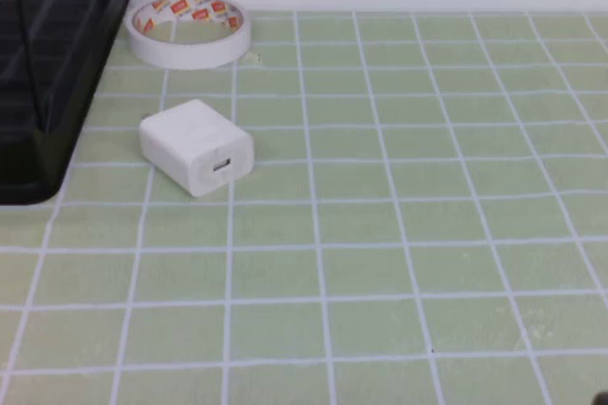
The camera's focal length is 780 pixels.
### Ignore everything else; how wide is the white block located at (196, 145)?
6.3 centimetres

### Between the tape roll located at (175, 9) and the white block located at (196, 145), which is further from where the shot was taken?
The tape roll

